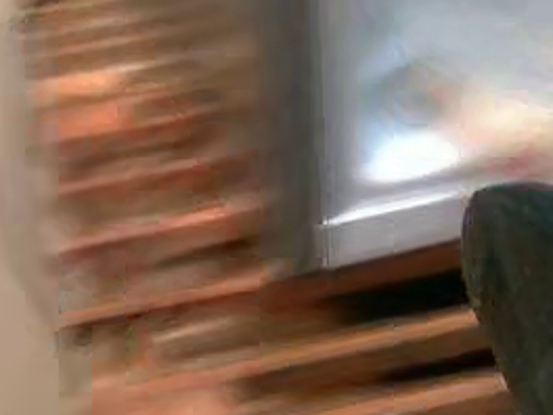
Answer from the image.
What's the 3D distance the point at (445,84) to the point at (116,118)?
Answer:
About 0.172 m apart.
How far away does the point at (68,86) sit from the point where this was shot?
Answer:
Depth: 0.467 m.
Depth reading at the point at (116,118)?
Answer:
It's roughly 0.442 m from the lens.
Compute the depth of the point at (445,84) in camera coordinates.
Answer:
It's roughly 0.363 m from the lens.
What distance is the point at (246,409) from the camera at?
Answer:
Estimated at 0.299 m.
